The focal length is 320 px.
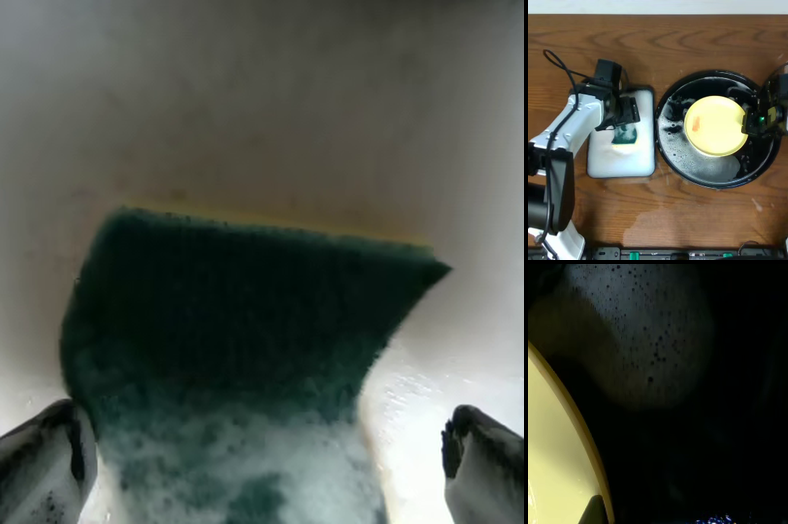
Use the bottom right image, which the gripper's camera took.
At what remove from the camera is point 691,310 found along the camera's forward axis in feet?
0.26

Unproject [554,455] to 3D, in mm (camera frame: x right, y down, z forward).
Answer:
(-32, 19, 94)

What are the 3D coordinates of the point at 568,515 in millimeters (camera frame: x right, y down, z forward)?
(-29, 40, 98)

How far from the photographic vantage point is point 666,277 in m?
0.08

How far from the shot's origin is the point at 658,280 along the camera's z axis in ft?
0.26

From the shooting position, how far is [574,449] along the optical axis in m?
0.09

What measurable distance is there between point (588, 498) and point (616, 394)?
0.04 metres

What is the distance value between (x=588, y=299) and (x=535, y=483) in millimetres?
61

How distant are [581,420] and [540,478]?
0.03 metres

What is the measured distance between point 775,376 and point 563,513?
75 mm

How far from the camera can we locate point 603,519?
7.4cm

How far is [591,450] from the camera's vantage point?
3.57 inches

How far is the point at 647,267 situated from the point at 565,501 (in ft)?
0.24

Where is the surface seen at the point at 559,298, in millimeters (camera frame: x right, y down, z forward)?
(-27, -26, 85)

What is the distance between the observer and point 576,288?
0.08 meters

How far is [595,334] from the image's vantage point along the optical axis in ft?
0.28

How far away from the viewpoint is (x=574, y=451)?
92 mm

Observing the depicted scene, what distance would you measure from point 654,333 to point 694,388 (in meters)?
0.02
